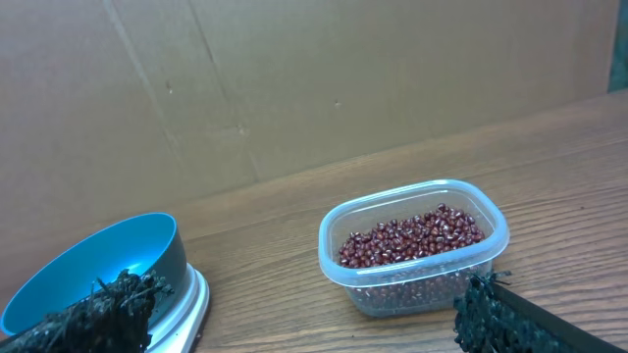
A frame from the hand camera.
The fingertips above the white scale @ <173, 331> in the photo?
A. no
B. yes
B.
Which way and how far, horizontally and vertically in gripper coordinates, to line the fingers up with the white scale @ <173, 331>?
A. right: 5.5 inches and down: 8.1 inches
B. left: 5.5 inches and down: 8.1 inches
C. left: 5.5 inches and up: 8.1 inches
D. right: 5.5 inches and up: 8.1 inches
B.
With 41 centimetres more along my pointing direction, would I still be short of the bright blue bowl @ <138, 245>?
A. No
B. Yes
A.
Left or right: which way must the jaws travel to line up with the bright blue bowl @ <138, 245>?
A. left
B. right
A.
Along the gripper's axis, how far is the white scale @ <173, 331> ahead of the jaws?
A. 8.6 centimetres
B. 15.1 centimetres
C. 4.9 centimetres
B.
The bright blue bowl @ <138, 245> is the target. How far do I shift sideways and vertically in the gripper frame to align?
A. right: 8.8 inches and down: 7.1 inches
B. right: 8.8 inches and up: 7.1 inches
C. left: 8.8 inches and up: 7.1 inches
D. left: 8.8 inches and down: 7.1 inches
D.
